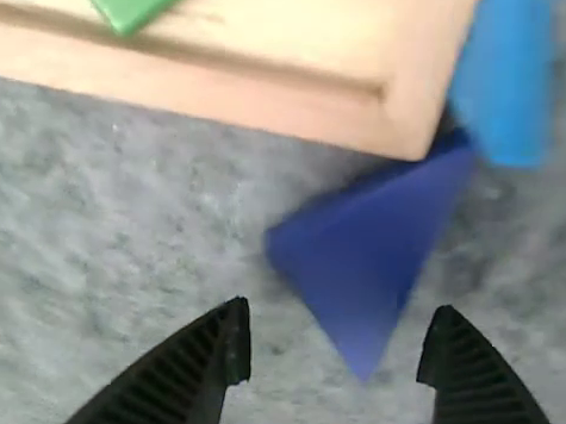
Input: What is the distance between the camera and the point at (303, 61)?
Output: ~0.104 m
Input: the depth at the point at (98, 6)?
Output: ~0.096 m
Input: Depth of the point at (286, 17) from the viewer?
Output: ~0.100 m
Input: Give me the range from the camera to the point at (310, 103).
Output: ~0.102 m
